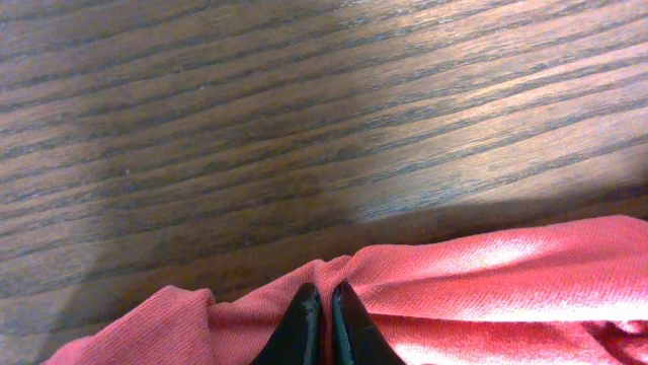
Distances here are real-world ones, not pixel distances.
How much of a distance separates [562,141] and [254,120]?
99mm

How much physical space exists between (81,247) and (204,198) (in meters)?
0.04

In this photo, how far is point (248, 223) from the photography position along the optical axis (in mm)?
98

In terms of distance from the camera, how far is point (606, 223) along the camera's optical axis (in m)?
0.10

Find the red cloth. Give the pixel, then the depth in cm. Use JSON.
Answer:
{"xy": [324, 276], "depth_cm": 9.5}

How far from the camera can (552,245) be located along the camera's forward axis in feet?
0.32

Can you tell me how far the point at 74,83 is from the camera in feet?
0.29

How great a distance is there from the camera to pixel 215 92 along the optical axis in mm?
92

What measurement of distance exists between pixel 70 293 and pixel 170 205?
39mm

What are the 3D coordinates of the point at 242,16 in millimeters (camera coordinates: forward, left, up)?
(90, 23, 46)

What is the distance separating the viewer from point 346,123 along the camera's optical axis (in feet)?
0.32

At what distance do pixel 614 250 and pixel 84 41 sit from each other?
0.522ft

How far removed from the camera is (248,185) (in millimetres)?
96

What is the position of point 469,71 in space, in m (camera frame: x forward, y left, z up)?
(0.100, -0.044, 0.034)

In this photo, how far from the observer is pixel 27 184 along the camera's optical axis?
0.292ft
